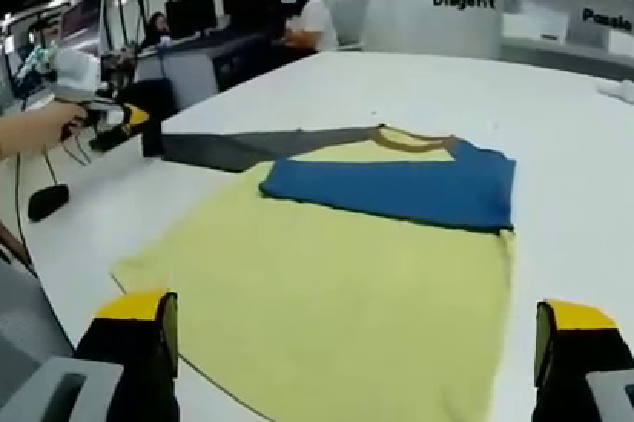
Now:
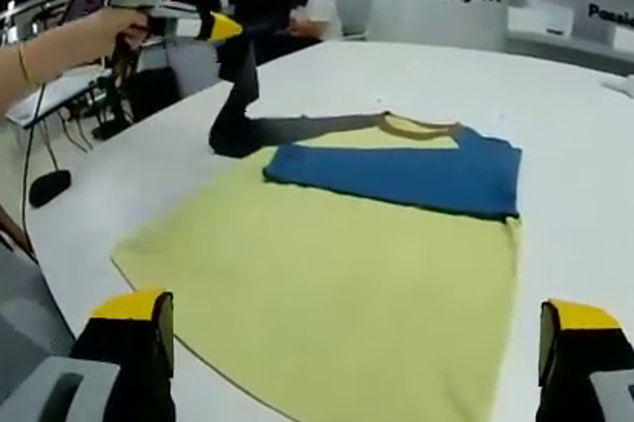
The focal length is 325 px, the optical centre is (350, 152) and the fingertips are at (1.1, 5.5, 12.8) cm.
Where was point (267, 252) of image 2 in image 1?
[265, 267]
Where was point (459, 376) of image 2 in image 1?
[454, 387]
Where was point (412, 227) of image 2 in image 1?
[407, 241]
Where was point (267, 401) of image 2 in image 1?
[267, 414]
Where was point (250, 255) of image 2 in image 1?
[248, 270]
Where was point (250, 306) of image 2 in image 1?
[249, 320]
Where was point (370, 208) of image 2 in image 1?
[365, 222]
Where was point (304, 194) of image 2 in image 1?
[301, 209]
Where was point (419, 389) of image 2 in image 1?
[415, 399]
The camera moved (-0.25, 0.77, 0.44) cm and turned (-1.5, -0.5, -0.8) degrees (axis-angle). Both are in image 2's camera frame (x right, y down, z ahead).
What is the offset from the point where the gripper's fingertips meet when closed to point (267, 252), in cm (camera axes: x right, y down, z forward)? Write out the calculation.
Match in image 1: (265, 267)
Lens distortion: small
With the camera's turn undone = (265, 267) rotated by (1.5, 0.5, 0.8) degrees = (267, 256)
Parallax in y = 256 - 252 = 4 px, too small to triangulate
Depth ~ 28.1 cm
Right of the camera ~ -7.6 cm
Down from the camera ~ 9.2 cm
From the fingertips = (right, down, depth) - fingertips = (-7.6, 9.2, 28.1) - (1.1, 5.5, 12.8) = (-8.7, 3.7, 15.3) cm
Between the fingers? no
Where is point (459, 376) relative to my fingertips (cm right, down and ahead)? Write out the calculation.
Match in image 1: (454, 387)
Lens distortion: too large to triangulate
Depth ~ 16.6 cm
Right of the camera ~ 7.1 cm
Down from the camera ~ 14.7 cm
From the fingertips = (right, down, depth) - fingertips = (7.1, 14.7, 16.6) - (1.1, 5.5, 12.8) = (6.0, 9.2, 3.8) cm
Between the fingers? no
